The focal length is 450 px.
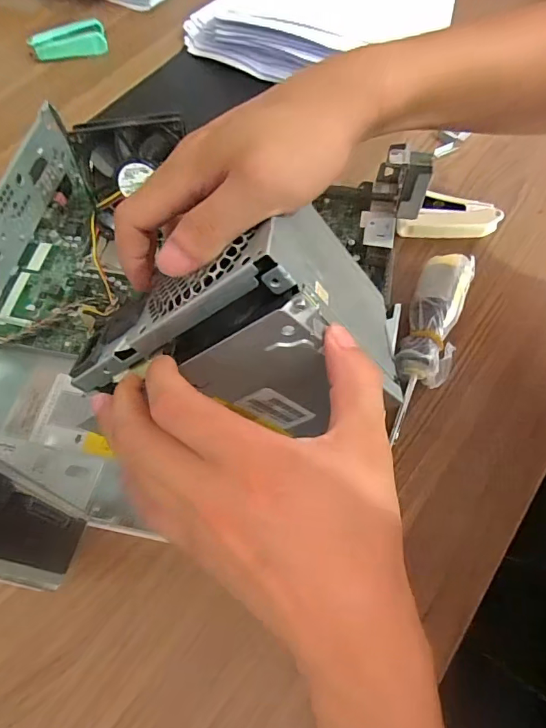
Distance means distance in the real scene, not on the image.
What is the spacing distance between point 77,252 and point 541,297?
416 mm

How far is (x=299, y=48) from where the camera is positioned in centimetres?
49.6

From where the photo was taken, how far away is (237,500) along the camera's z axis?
173 millimetres

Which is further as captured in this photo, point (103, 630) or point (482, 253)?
point (482, 253)

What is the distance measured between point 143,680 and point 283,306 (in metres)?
0.250

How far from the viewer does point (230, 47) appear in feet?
1.711

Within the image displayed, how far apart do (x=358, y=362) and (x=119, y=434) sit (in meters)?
0.106

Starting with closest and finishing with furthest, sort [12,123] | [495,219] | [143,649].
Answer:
[143,649] < [495,219] < [12,123]

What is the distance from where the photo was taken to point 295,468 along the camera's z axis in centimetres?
17.6

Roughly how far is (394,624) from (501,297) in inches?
12.37

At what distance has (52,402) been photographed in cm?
36.0

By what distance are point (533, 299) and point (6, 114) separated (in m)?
0.601

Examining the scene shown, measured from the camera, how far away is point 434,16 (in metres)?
0.862

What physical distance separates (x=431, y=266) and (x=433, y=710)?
304 millimetres

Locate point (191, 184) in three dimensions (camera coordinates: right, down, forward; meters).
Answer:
(-0.039, -0.086, 0.216)

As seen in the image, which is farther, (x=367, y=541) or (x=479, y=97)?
(x=479, y=97)

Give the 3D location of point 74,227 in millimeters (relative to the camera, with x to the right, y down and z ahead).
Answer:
(-187, -128, 423)

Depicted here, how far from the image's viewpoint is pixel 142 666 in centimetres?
28.4

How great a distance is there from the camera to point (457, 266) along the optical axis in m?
0.371

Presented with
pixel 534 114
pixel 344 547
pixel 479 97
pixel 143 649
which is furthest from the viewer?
pixel 143 649

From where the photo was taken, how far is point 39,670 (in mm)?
288

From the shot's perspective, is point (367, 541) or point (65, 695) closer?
point (367, 541)

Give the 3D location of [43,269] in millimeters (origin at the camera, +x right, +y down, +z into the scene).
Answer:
(-208, -85, 408)
